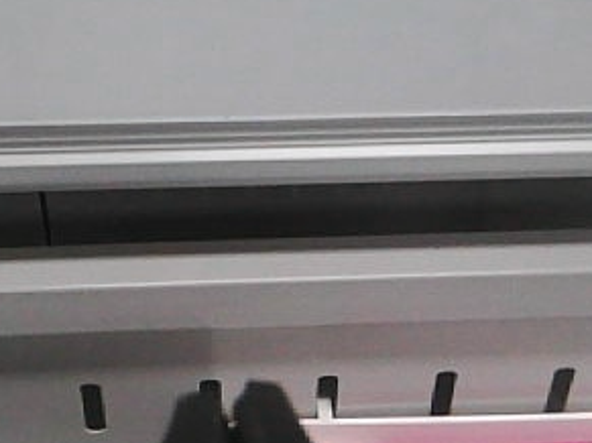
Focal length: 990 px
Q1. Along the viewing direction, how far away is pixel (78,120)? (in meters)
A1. About 0.265 meters.

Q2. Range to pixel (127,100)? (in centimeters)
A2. It's 26.3 centimeters away.

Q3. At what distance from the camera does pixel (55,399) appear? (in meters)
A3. Estimated at 0.342 meters.

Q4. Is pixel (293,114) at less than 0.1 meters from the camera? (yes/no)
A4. No.

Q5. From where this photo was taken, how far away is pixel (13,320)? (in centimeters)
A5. Roughly 30.5 centimeters from the viewpoint.

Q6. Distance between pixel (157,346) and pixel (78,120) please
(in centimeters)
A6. My estimate is 9.5 centimeters.

